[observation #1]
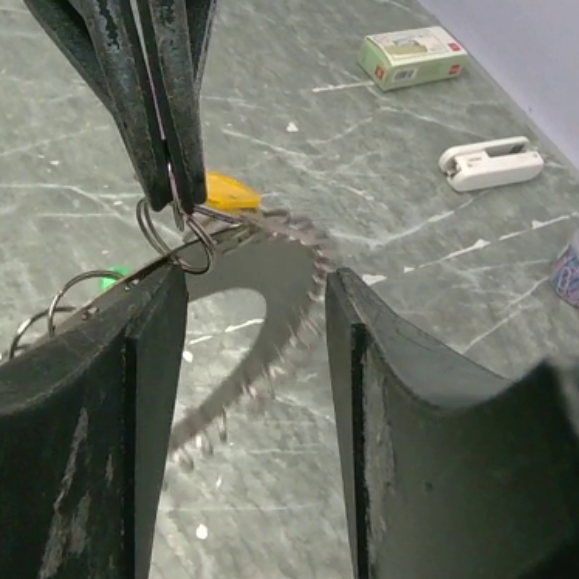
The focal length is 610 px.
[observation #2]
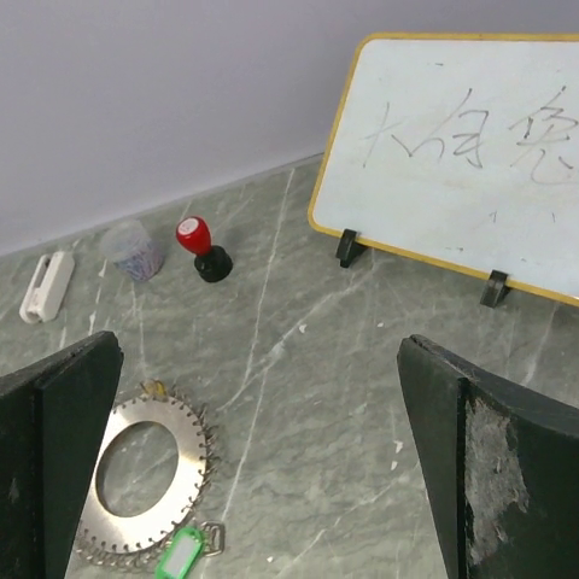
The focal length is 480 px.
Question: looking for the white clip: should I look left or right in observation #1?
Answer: right

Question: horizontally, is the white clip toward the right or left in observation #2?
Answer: left

